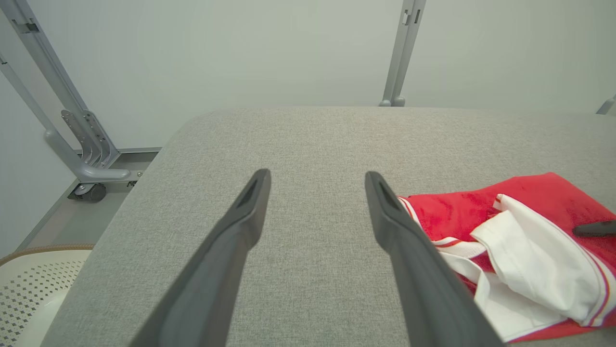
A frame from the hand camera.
Is it the point at (488, 253) or the point at (153, 128) that's farther from the camera?
=> Looking at the point at (488, 253) and the point at (153, 128), the one further back is the point at (153, 128).
Is it the point at (101, 80) or the point at (144, 167) that's farther from the camera?
=> Looking at the point at (101, 80) and the point at (144, 167), the one further back is the point at (144, 167).
Is it the point at (564, 259) or the point at (468, 59) that's farther from the camera?
=> Looking at the point at (564, 259) and the point at (468, 59), the one further back is the point at (468, 59).
Distance of the point at (346, 227) from camera < 11 centimetres?
=> No
Determine the distance from the point at (144, 167) to the point at (564, 259).
=> Taking depth into account, the point at (144, 167) and the point at (564, 259) are 105.4 centimetres apart.
